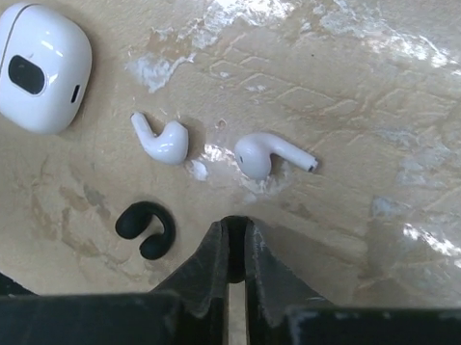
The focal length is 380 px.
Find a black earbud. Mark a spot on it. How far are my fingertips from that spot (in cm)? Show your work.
Where the fingertips would meet: pixel (238, 231), depth ≈ 14.9 cm
Black earbud: pixel (136, 218), depth ≈ 17.1 cm
Ahead = object depth − fingertip depth = 17.1 − 14.9 = 2.2 cm
Right of the fingertips ≈ -4.6 cm
Down from the fingertips ≈ -0.3 cm
Total distance = √(ahead² + right² + down²) = √(2.2² + (-4.6)² + (-0.3)²) = 5.1 cm
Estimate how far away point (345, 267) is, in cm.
15.2
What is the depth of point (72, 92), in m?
0.163
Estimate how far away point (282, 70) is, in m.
0.146
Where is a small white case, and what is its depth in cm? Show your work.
Location: (38, 65)
Edge pixels: (20, 125), (54, 11)
Apparent size = √((54 − 20)² + (125 − 11)²) = 119 px
Real size ≈ 5.1 cm
Distance from the camera = focal length × real size / apparent size = 380 × 5.1 / 119 = 16.3 cm
